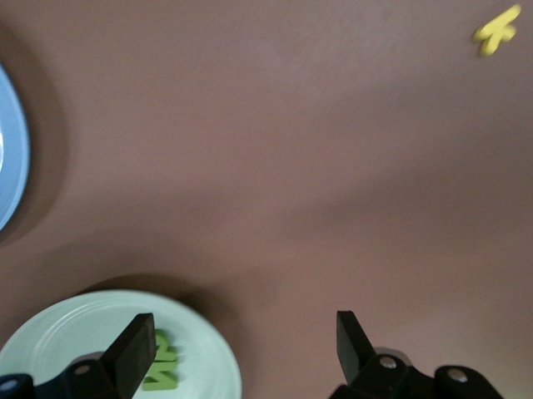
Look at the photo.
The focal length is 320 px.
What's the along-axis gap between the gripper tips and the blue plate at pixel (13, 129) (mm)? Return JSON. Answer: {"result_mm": 70}
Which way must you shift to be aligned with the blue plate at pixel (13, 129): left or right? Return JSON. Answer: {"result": "left"}
